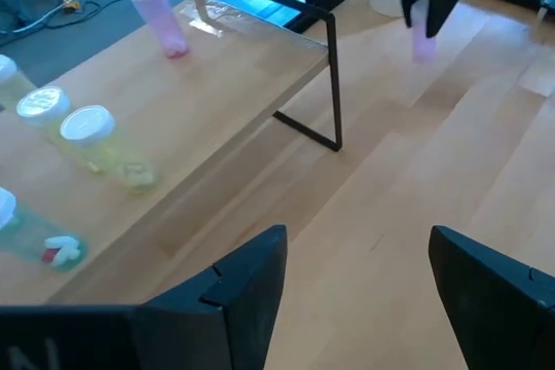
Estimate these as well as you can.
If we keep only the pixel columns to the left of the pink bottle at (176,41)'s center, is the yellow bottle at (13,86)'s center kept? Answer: yes
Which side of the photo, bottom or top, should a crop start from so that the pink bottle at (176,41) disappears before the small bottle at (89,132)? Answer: top
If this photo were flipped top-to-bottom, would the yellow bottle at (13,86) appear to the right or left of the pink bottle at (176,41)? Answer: left
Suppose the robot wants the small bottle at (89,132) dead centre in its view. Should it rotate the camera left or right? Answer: left
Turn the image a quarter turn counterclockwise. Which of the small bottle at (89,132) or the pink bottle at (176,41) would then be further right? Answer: the small bottle
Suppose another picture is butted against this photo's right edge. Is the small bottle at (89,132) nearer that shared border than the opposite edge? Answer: no
